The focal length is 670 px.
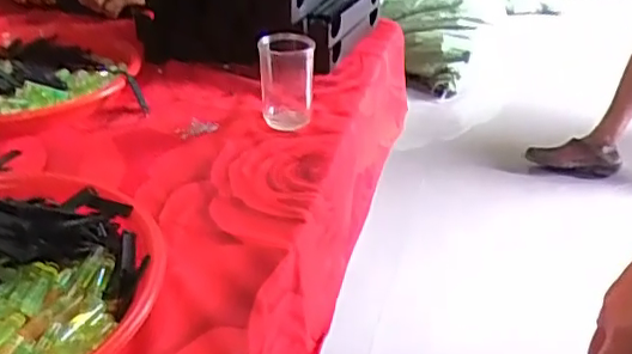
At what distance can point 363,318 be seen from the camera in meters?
1.310

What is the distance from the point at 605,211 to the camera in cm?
158.7

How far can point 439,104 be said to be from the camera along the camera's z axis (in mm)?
2016

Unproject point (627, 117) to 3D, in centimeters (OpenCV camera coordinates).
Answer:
(86.7, -16.5, 186.0)

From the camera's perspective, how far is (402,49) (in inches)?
33.70

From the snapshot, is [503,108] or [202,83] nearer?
[202,83]

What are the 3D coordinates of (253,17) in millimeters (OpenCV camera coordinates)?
(-67, -170, 713)

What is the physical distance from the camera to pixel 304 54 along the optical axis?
2.000 ft

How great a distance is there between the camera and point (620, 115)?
6.079ft

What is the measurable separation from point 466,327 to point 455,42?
0.963m

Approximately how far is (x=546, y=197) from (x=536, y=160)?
175 millimetres

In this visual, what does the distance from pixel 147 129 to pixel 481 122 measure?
1890 millimetres

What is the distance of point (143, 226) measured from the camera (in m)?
0.466

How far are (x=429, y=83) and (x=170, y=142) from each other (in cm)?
145.2

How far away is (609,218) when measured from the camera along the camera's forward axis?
157.9cm

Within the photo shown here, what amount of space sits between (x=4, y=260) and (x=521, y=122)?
261.0 cm

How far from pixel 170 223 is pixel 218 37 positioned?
31.3 cm

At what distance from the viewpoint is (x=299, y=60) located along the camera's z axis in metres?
0.615

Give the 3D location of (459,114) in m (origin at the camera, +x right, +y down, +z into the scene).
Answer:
(0.458, -0.201, 2.143)

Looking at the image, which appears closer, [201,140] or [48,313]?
[48,313]

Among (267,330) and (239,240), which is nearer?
(267,330)

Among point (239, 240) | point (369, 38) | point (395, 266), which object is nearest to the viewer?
point (239, 240)

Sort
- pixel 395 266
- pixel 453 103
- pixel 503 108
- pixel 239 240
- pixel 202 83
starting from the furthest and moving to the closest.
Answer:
1. pixel 503 108
2. pixel 453 103
3. pixel 395 266
4. pixel 202 83
5. pixel 239 240
